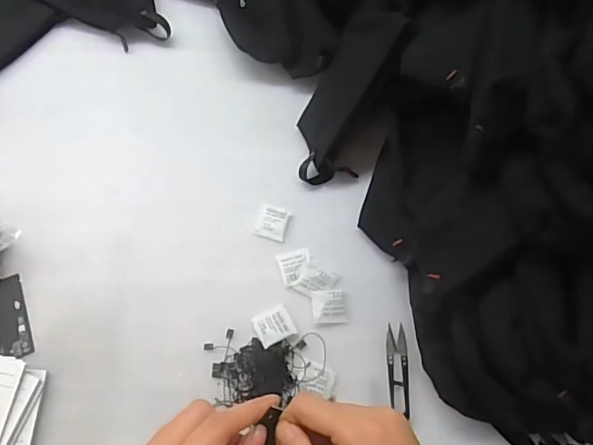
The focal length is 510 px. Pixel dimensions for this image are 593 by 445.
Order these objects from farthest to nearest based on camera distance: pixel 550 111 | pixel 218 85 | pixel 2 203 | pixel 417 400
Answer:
pixel 218 85, pixel 2 203, pixel 417 400, pixel 550 111

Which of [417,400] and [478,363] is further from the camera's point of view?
[417,400]

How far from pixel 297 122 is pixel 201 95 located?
144 mm

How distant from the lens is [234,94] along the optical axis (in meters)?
0.702

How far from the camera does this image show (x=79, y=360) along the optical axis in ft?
1.835

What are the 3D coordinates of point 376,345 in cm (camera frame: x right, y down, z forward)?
(8.9, 13.7, 57.7)

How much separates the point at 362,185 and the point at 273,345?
22.4 centimetres

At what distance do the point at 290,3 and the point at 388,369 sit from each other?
1.521 ft

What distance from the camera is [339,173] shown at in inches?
25.62

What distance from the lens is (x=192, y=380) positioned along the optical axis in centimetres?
55.6

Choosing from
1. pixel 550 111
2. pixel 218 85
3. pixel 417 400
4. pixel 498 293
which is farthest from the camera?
pixel 218 85

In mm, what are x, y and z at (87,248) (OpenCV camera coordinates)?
(-255, 32, 615)

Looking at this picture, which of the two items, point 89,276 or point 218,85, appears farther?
point 218,85

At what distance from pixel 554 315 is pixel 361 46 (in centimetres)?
34.6

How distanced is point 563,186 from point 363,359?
0.273 metres

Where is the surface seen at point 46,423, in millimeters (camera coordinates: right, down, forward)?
(-270, 217, 542)

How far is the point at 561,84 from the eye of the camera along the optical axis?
402mm

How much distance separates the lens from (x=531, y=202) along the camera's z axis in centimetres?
44.4

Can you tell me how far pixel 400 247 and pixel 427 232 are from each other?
6.4 centimetres

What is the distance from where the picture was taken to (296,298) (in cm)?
59.4

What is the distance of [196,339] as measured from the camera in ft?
1.890

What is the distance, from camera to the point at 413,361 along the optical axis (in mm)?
567

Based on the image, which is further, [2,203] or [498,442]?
[2,203]
